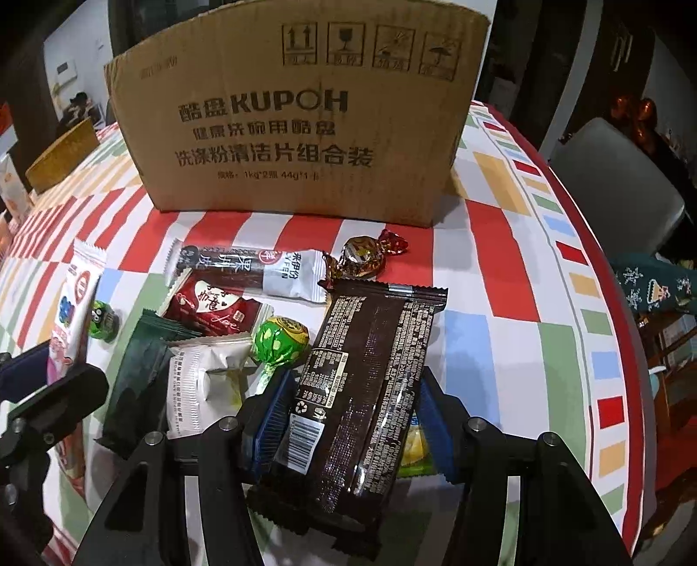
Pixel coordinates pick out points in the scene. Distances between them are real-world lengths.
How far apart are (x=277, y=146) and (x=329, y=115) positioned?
0.04 metres

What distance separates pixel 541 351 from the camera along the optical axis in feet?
0.45

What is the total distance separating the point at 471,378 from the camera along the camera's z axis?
0.426 feet

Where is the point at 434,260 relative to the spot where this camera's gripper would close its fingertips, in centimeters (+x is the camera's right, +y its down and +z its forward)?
(5.3, -6.3, 4.1)

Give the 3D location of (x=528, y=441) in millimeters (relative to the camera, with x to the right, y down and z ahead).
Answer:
(59, 47, 67)

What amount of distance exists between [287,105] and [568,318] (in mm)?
229

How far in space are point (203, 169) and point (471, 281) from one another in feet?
0.64

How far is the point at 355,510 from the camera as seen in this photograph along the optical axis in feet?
0.25

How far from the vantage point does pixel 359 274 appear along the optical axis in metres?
0.15

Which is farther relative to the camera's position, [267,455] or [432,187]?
[432,187]

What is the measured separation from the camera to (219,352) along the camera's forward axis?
105 mm

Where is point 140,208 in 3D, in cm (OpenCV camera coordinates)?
(-21.0, -9.1, 19.3)

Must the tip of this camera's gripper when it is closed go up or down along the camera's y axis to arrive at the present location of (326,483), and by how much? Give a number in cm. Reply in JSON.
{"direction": "down", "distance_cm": 3.3}

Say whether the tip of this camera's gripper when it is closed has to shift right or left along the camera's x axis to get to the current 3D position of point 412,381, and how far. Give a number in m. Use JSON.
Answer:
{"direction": "right", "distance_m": 0.023}

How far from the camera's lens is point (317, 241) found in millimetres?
173

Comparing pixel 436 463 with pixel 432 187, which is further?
pixel 432 187

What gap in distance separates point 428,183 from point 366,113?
5.8 cm

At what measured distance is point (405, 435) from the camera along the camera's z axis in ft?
0.31

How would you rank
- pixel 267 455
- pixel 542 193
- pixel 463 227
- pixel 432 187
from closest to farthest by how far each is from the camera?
pixel 267 455 < pixel 432 187 < pixel 463 227 < pixel 542 193

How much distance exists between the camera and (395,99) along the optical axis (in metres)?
0.10

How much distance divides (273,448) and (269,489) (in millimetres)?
27

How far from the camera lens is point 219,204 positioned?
178 mm

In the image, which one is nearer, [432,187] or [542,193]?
[432,187]

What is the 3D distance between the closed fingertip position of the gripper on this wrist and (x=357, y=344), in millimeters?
21

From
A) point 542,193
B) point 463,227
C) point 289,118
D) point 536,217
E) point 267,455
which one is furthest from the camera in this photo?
point 542,193

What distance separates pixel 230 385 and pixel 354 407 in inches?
2.14

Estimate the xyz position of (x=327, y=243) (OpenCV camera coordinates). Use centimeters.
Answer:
(-1.6, -3.7, 17.2)
